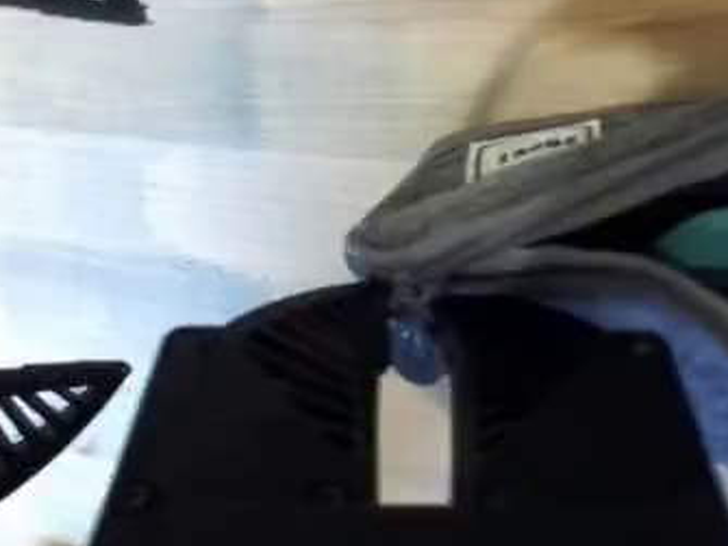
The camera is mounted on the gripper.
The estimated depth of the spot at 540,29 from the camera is 24 centimetres.
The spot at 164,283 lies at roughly 32 centimetres from the camera.
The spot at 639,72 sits 23 centimetres from the camera.
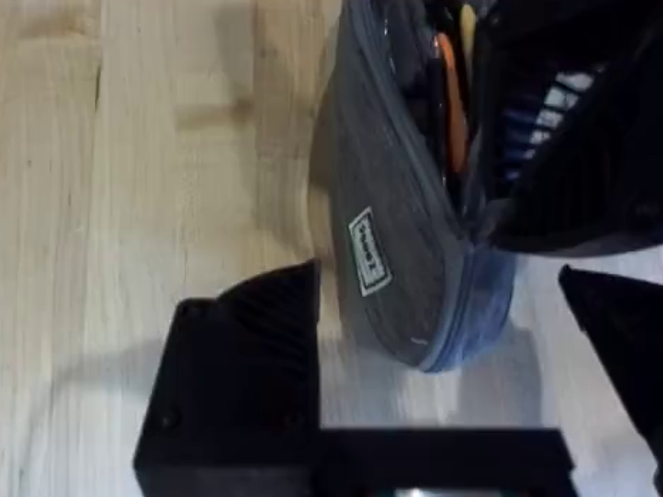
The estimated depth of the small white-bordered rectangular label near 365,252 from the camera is 24 centimetres.
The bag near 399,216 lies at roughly 23 centimetres from the camera.
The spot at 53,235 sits 28 centimetres from the camera.
